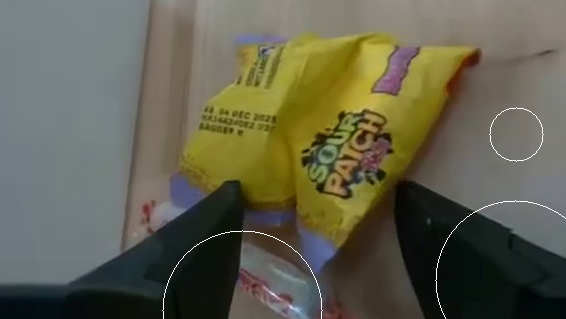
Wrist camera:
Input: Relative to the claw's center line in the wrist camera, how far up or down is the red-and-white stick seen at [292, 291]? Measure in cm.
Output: 2 cm down
